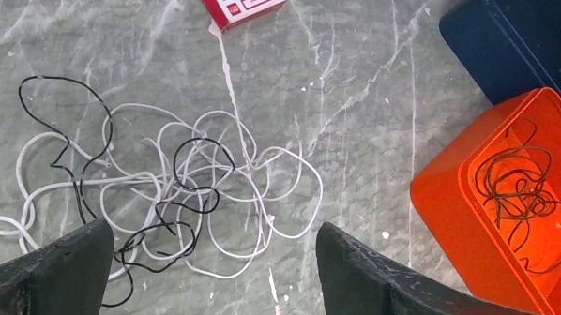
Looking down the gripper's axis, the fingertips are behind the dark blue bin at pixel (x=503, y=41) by 0.283 m.
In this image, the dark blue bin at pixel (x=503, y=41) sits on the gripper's right.
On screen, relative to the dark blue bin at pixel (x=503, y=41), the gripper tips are lower.
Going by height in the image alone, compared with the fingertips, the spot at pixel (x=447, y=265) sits lower.
